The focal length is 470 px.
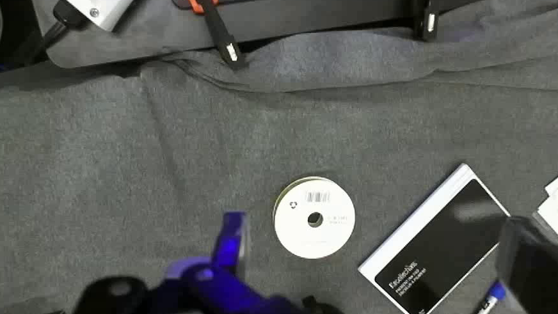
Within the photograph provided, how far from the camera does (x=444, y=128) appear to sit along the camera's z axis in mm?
598

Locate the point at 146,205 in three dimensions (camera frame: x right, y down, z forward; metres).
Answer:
(-0.155, 0.058, 0.553)

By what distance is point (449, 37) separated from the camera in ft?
1.828

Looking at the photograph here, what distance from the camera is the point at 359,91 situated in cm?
56.8

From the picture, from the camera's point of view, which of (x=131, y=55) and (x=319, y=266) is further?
(x=319, y=266)

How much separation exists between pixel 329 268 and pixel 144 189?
255mm

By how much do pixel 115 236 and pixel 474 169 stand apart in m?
0.462

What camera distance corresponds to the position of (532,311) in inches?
5.37

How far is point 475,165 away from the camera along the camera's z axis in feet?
2.017

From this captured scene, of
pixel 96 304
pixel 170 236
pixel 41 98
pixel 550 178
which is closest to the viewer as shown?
pixel 96 304

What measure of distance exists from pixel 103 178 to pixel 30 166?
0.076 metres

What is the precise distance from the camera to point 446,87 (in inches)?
23.12

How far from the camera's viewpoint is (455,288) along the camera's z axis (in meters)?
0.644

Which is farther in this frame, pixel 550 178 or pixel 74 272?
pixel 550 178

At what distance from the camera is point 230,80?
529mm

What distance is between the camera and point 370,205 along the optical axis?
0.602 metres

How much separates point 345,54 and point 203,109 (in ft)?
0.567

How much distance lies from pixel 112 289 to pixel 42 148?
0.473m

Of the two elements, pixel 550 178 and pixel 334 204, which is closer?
pixel 334 204

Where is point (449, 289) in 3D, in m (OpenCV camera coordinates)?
(0.236, 0.184, 0.637)

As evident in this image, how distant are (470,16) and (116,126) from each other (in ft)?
1.417

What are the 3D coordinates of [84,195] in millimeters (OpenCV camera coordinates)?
(-221, 44, 538)

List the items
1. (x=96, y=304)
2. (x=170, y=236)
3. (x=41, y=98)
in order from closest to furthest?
(x=96, y=304) → (x=41, y=98) → (x=170, y=236)
